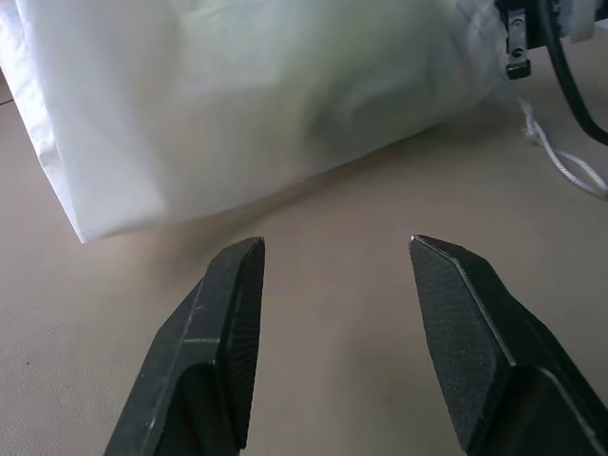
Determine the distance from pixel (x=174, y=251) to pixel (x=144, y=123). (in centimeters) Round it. approximately 6 centimetres
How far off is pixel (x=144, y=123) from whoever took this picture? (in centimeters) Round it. approximately 13 centimetres
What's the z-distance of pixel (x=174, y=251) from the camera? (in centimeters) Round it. approximately 17 centimetres
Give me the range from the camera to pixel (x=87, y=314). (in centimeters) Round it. approximately 15 centimetres
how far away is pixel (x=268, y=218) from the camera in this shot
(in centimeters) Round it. approximately 18 centimetres
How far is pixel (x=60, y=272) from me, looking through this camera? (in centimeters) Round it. approximately 16 centimetres
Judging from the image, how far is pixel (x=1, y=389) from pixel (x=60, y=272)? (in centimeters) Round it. approximately 5 centimetres
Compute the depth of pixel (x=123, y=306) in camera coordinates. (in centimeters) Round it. approximately 15 centimetres
